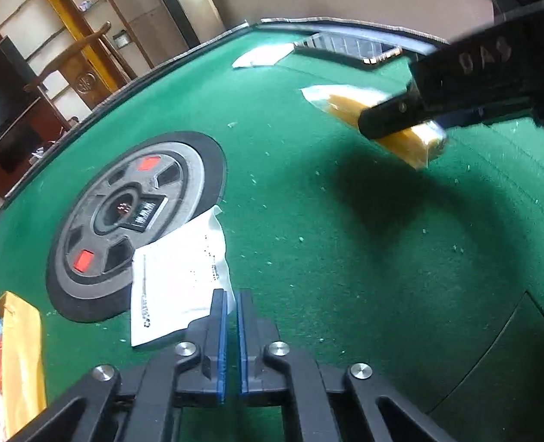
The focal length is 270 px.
**Question:** Where in the image do you see a white pouch, and how far from the camera (in millimetres)?
**Answer:** 179,281, 157 mm

